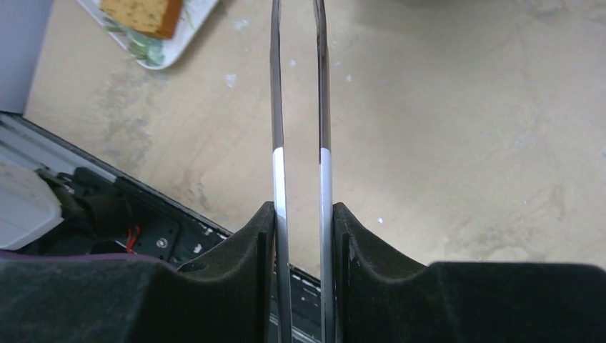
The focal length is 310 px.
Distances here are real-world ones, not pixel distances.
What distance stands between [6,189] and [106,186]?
193 mm

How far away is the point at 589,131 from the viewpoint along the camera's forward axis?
28.9 cm

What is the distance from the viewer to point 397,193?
34.1 cm

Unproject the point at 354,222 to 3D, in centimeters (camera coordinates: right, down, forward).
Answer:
(1.7, 1.7, 11.5)

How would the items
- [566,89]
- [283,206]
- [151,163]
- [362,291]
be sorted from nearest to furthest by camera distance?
[362,291] → [283,206] → [566,89] → [151,163]

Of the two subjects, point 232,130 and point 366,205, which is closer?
point 366,205

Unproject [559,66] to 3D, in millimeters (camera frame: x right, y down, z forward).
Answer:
(242, -105, 294)

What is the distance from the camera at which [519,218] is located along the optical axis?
1.011 ft

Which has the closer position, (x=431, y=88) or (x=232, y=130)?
(x=431, y=88)

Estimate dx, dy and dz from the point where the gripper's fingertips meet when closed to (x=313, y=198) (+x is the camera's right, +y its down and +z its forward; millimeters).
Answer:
(7, 11, 218)

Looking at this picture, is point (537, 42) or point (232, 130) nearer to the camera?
point (537, 42)

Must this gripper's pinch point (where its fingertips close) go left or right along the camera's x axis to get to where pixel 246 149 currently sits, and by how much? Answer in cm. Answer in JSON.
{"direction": "left", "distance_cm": 7.7}

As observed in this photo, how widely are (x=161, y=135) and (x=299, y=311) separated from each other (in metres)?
0.296

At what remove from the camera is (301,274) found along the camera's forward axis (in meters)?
0.376

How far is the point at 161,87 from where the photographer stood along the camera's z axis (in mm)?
422

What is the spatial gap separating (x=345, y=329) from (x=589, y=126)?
0.337 metres

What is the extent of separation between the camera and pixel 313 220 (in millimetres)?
369

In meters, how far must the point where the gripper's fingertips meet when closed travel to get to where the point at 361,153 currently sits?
0.214

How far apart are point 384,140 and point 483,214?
12.8 centimetres

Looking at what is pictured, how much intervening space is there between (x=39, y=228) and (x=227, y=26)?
0.993ft

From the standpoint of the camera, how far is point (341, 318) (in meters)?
0.100

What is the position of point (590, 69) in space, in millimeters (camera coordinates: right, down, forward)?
(266, -100, 287)

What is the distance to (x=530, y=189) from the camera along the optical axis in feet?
0.999

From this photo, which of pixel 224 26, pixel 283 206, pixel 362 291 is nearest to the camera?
pixel 362 291

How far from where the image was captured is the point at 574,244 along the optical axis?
0.970 ft

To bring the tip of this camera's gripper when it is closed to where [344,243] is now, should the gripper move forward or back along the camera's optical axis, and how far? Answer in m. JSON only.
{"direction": "back", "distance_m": 0.054}

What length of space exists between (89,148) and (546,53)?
59.2 centimetres
